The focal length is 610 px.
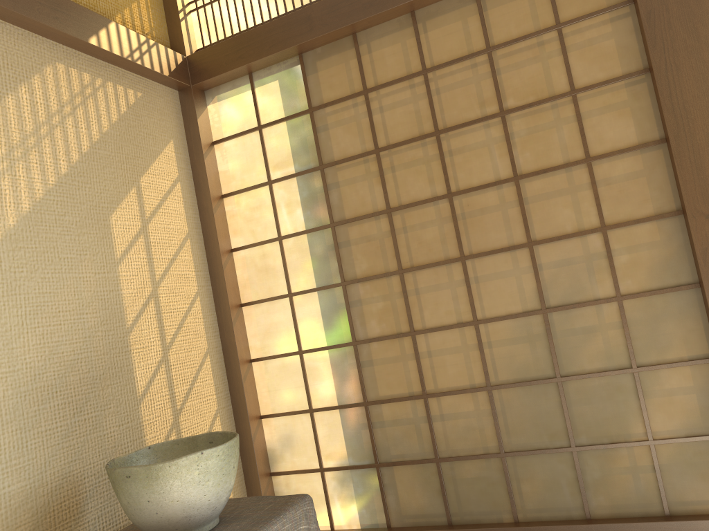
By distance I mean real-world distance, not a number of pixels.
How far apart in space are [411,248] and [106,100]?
130cm

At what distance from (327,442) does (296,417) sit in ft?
0.56

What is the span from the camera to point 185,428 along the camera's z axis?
7.74 feet

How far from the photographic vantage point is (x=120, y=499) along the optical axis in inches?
62.3

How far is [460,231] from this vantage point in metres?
2.36

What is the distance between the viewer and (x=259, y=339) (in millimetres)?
2704

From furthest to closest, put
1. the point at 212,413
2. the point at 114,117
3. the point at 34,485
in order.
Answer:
1. the point at 212,413
2. the point at 114,117
3. the point at 34,485

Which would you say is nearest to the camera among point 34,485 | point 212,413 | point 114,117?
point 34,485

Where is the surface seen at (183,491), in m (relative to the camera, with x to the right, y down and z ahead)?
(-0.43, 0.57, 1.54)

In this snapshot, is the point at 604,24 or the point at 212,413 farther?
the point at 212,413

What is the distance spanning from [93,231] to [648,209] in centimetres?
192

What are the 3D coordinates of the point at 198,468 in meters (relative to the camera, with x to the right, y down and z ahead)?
(-0.40, 0.52, 1.56)

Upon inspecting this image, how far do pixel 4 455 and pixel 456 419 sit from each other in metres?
1.51

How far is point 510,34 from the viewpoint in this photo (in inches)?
89.9

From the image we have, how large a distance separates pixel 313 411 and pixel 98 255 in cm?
107

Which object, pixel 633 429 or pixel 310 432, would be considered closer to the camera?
pixel 633 429

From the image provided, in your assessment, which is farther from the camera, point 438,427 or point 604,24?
point 438,427

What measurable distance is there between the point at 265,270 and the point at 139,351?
2.22 feet

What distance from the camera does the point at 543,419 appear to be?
2238 mm

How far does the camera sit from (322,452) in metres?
2.58

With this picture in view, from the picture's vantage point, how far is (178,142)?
106 inches

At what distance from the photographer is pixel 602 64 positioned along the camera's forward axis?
216 centimetres

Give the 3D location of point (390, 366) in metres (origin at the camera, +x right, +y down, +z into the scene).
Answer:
(0.15, 0.41, 2.47)
